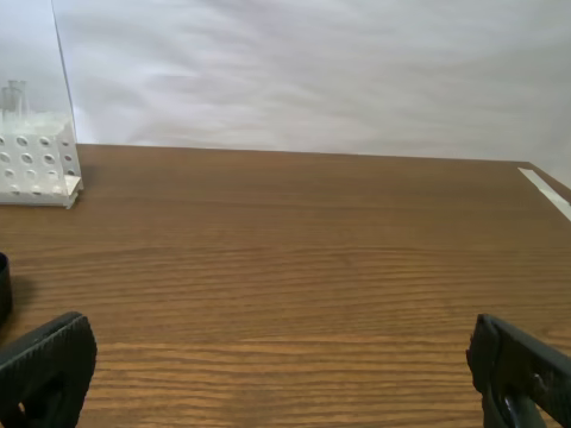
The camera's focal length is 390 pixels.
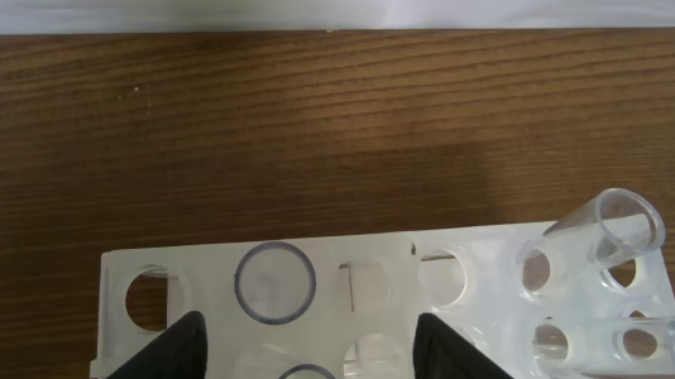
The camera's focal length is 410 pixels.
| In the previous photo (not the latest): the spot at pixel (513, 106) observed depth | 65.0 cm. |
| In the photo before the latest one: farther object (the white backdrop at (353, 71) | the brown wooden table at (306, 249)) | The white backdrop. |
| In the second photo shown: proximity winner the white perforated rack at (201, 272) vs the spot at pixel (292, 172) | The white perforated rack at (201, 272). |
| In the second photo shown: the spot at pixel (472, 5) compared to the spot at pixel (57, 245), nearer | The spot at pixel (57, 245). |
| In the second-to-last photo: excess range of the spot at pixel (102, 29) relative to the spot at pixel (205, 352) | 22.2 cm. |
